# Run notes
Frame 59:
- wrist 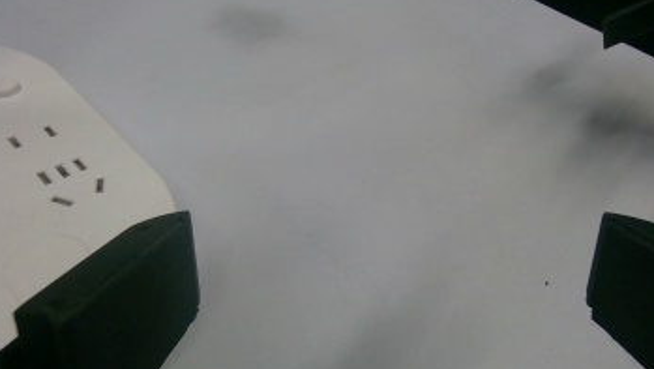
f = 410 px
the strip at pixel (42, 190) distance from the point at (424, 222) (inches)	6.9
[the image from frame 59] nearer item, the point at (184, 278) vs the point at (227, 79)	point at (184, 278)
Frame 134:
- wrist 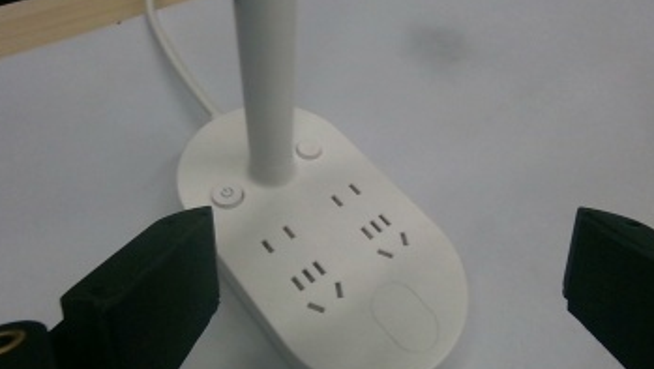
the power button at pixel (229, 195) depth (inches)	8.3
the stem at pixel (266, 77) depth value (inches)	6.4
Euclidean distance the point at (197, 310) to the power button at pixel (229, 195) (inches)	5.0
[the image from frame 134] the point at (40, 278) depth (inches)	8.5
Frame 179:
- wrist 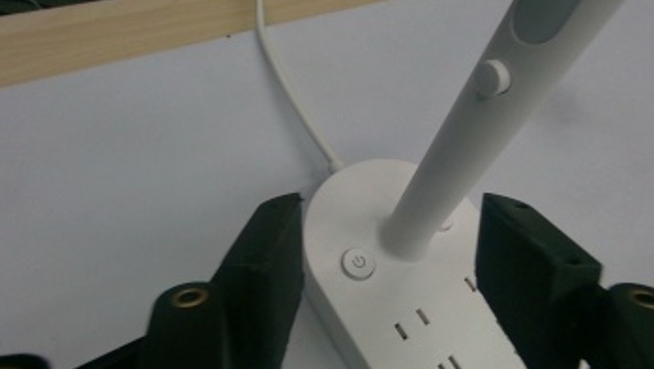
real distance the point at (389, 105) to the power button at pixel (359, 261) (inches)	5.7
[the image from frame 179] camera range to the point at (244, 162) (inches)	9.9
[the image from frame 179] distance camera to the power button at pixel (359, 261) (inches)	7.5
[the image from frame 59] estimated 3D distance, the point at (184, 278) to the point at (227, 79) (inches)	8.6
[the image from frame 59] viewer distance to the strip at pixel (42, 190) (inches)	6.2
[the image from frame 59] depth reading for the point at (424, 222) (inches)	8.9
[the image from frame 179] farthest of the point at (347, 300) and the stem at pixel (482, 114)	point at (347, 300)
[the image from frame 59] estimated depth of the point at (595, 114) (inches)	13.7
